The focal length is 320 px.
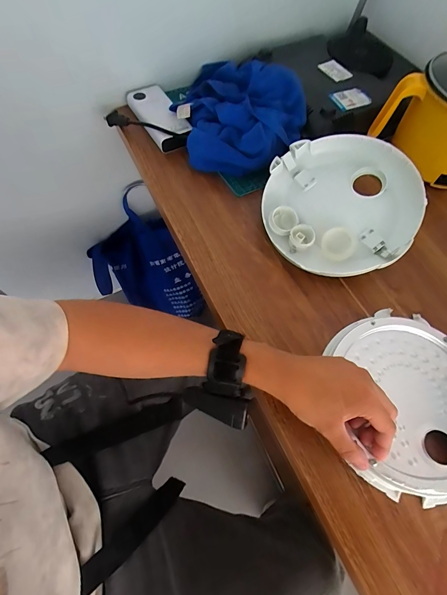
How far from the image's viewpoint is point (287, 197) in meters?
0.468

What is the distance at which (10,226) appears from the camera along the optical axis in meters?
0.834

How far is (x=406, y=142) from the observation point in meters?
0.517

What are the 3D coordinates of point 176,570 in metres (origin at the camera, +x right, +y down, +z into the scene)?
(-0.062, 0.361, 0.417)

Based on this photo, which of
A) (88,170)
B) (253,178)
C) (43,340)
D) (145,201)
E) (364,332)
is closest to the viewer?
(43,340)

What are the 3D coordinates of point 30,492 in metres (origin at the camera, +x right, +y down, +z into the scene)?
(-0.186, 0.189, 0.306)

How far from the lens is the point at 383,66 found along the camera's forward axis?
60.7 cm

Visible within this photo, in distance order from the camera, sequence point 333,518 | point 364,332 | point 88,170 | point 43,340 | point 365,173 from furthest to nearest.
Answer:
point 88,170 → point 365,173 → point 364,332 → point 333,518 → point 43,340

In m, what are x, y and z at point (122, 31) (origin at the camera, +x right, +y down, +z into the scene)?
(-0.126, -0.334, 0.396)

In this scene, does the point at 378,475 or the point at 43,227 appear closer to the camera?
the point at 378,475

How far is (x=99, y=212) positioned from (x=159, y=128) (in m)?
0.377

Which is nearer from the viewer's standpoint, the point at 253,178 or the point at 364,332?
the point at 364,332

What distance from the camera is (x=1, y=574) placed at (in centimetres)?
25.6

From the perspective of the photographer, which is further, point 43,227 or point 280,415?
point 43,227

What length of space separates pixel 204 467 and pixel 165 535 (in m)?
0.551

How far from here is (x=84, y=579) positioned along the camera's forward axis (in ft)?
1.154

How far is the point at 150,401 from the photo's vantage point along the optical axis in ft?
1.758

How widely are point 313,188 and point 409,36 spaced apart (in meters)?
0.784

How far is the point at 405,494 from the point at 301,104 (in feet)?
1.832

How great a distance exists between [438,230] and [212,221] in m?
0.343

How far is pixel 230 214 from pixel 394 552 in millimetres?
440

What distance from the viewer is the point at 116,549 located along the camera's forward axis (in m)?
0.386

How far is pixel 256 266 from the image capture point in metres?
0.440
